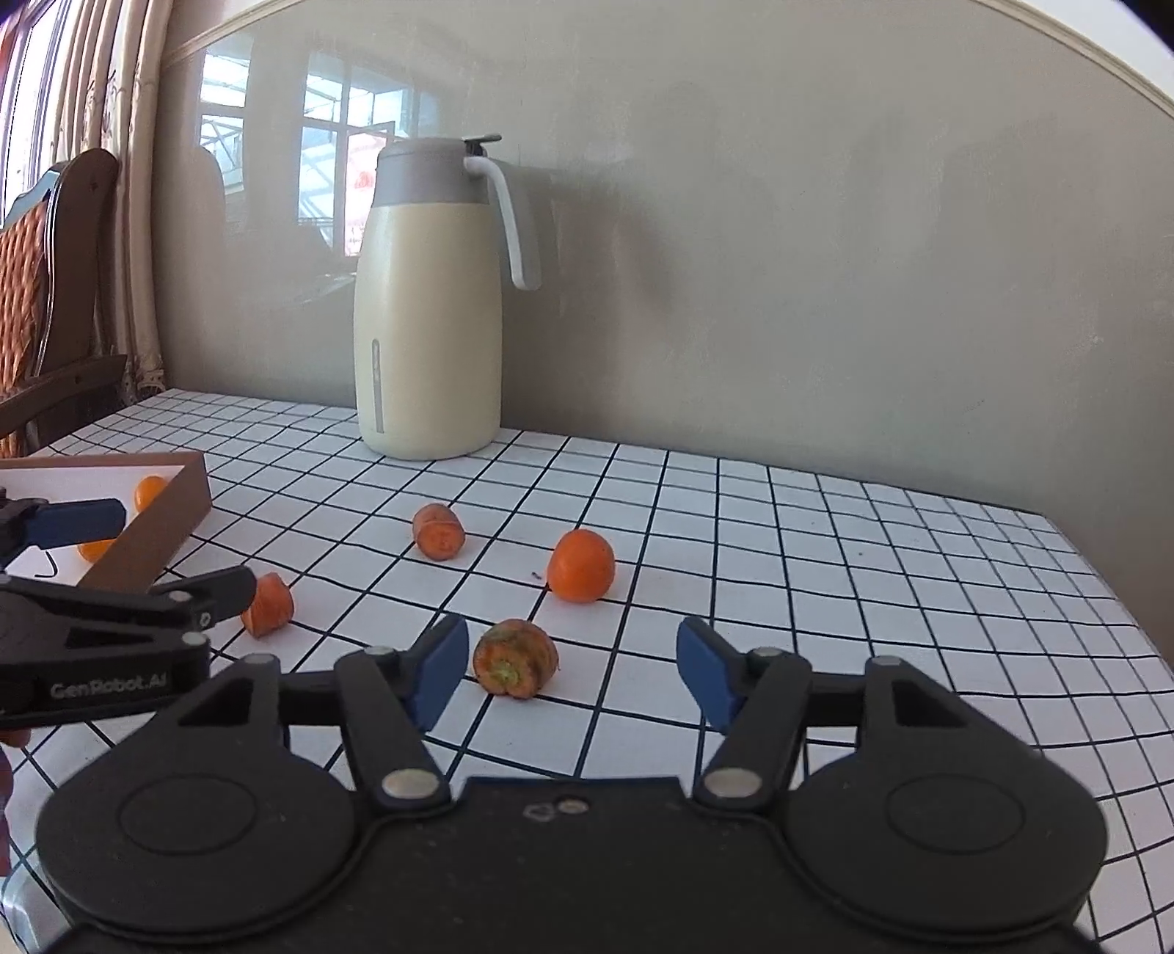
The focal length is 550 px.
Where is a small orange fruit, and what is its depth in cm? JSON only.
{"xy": [580, 571], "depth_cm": 28.7}
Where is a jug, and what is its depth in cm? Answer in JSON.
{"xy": [430, 269], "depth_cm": 39.5}
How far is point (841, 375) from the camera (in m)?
0.47
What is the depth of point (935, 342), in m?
0.43
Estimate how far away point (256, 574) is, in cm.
29.8
